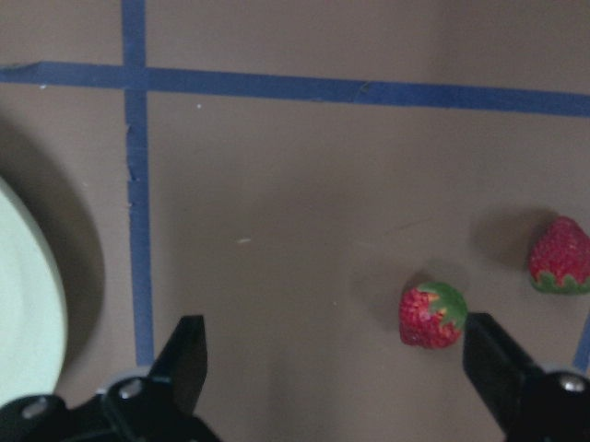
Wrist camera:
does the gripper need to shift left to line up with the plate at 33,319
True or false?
true
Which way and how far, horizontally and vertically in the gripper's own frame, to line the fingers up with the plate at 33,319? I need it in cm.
left 14.3, down 2.0
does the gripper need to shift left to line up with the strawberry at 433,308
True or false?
false
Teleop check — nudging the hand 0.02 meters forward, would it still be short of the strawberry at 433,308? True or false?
true
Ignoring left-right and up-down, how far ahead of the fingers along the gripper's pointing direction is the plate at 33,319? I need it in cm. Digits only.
4.3
